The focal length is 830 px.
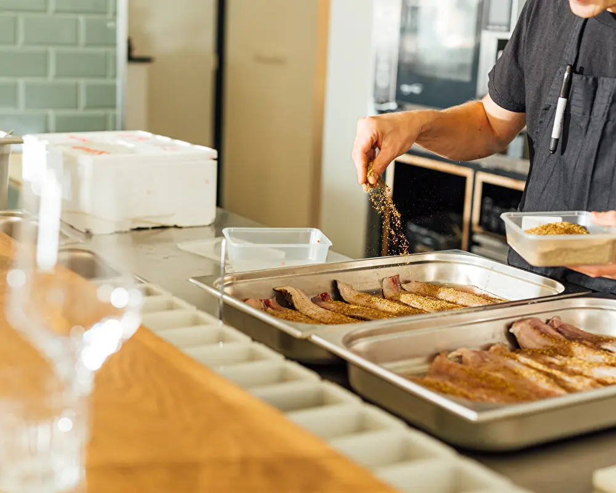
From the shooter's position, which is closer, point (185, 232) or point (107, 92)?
point (185, 232)

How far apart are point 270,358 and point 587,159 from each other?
0.93 metres

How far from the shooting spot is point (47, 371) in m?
0.78

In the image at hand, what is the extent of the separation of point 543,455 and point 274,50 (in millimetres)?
4502

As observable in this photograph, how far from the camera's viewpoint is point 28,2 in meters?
3.01

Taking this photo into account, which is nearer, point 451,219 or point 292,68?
point 451,219

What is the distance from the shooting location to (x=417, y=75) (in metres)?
3.71

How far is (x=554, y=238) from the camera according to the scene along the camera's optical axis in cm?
121

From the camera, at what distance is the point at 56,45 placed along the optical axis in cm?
309

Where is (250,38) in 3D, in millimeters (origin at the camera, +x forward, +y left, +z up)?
(5336, 369, 1333)

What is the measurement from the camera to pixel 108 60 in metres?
3.20

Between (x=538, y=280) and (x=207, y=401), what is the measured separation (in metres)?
0.83

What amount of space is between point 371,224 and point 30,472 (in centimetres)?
363

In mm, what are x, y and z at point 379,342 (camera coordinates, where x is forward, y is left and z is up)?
(1150, -99, -132)

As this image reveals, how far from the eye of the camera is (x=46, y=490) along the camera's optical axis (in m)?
0.71

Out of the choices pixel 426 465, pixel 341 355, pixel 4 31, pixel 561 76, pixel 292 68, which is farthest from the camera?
pixel 292 68

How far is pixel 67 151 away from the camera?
201 centimetres

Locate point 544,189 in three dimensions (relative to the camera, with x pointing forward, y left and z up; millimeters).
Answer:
(1791, -510, 123)

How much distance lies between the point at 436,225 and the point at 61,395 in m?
3.07

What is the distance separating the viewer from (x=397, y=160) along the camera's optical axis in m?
3.97

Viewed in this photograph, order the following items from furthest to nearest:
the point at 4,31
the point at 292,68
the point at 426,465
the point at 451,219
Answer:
1. the point at 292,68
2. the point at 451,219
3. the point at 4,31
4. the point at 426,465

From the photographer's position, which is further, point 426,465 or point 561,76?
point 561,76

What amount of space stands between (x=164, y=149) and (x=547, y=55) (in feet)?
3.08
